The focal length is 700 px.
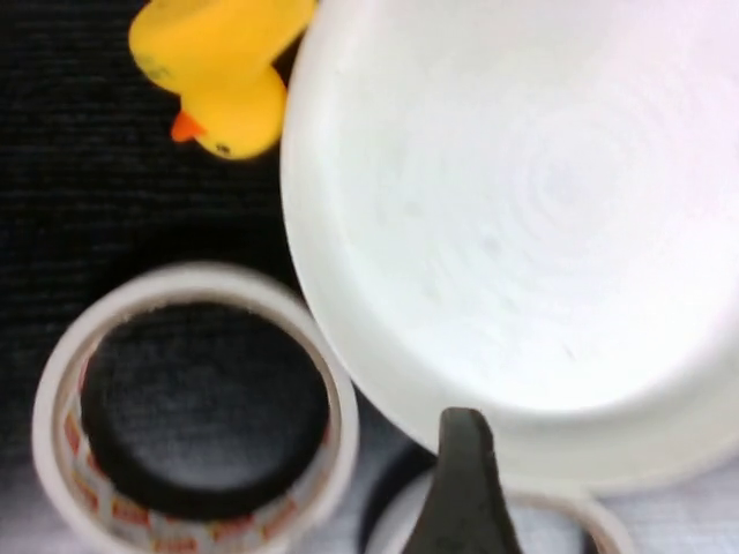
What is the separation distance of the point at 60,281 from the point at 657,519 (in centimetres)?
22.4

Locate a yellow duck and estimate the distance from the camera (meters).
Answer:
(221,69), 0.195 meters

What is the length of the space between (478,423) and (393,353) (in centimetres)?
13.0

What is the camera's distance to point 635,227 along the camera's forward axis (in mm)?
242

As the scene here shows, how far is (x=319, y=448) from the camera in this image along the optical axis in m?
0.242

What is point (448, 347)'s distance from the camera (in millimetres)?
240

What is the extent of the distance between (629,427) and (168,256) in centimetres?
16.8

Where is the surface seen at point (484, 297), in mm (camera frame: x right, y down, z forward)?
(41, 4, 240)

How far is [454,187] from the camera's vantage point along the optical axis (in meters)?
0.235

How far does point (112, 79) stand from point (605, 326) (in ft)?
0.600

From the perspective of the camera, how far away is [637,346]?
9.70 inches

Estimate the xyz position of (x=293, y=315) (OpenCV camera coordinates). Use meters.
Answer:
(-0.023, 0.009, 0.226)

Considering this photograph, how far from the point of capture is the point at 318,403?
241mm

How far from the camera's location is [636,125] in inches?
9.37

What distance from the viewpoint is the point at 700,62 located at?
0.779 ft
